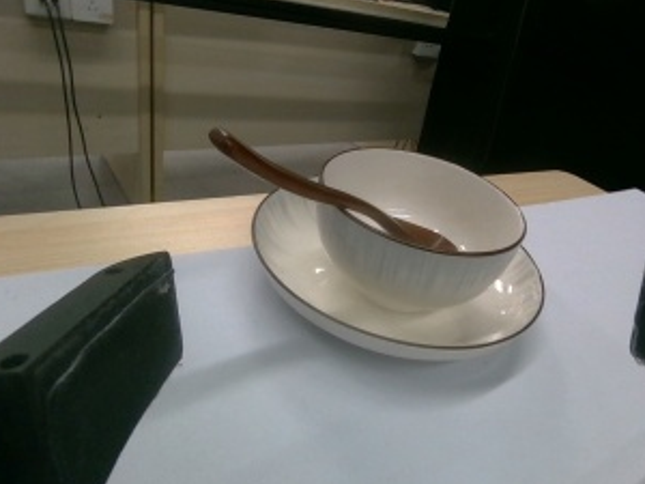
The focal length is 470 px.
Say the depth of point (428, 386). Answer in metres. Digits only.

0.23

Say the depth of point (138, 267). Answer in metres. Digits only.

0.08

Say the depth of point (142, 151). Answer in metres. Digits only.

1.40

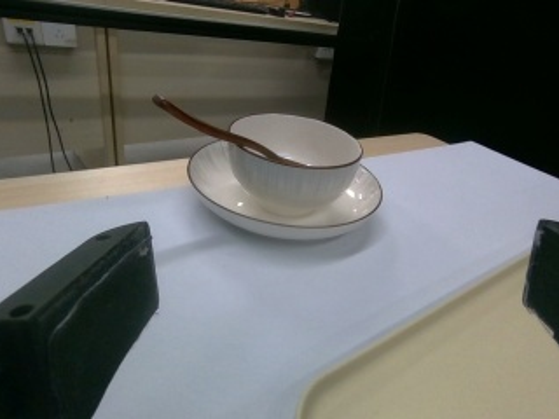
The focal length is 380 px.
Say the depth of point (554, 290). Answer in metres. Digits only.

0.08

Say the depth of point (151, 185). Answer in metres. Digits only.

0.41

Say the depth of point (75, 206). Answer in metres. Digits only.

0.32

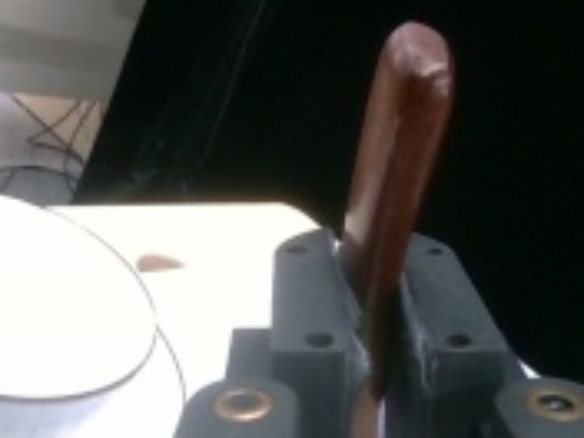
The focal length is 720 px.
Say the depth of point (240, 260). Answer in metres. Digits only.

0.57

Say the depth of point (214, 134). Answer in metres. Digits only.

1.58

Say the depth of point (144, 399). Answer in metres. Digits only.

0.31

